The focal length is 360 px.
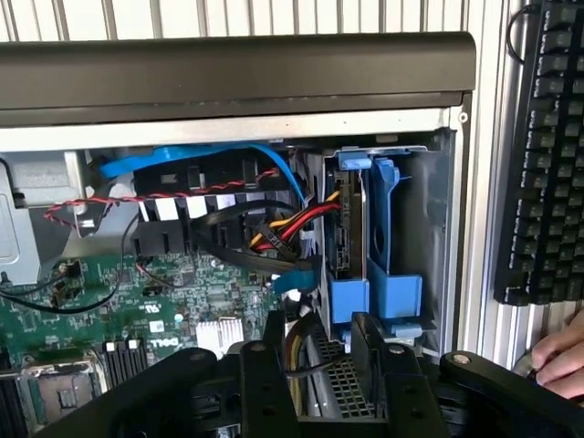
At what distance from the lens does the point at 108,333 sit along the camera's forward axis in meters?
0.350

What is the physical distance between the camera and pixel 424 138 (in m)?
0.199

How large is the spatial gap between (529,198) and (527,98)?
9.8cm

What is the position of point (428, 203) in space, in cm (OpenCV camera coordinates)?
(8.9, -1.2, 23.4)

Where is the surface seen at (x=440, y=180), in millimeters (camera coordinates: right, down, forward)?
(89, -26, 214)

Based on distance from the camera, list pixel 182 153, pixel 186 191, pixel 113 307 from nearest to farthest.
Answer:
pixel 182 153
pixel 186 191
pixel 113 307

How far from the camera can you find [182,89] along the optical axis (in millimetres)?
166

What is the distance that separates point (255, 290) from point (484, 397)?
0.280 m

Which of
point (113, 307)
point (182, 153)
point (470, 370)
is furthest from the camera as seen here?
point (113, 307)

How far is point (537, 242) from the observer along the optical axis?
359 mm

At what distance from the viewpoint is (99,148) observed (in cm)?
17.1

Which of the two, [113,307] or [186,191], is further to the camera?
[113,307]

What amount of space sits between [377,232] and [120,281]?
24.4cm

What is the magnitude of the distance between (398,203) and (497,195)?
0.594 feet

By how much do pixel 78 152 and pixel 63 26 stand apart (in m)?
0.211

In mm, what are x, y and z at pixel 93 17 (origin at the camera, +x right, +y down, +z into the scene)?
(-173, -179, 309)

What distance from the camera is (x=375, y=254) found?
0.251m

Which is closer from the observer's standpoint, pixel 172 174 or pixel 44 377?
pixel 172 174

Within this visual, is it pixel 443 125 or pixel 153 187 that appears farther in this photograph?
pixel 153 187

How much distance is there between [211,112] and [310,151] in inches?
3.39

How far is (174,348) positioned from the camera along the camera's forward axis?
0.361m

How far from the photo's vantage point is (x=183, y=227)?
0.260 meters

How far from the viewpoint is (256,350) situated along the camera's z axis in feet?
0.331
